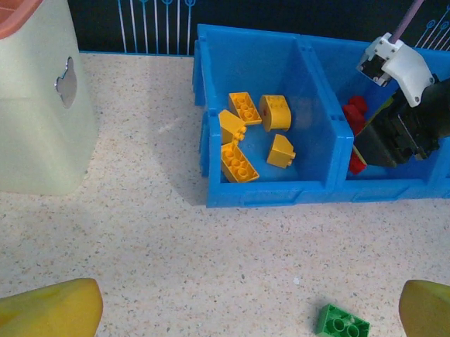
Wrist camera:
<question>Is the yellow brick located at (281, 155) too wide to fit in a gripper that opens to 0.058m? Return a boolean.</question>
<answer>False</answer>
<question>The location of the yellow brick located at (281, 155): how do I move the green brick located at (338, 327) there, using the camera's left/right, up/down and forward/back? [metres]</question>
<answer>0.048m left, 0.190m up and 0.101m forward</answer>
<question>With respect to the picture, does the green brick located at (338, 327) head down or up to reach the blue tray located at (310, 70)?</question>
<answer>Up</answer>
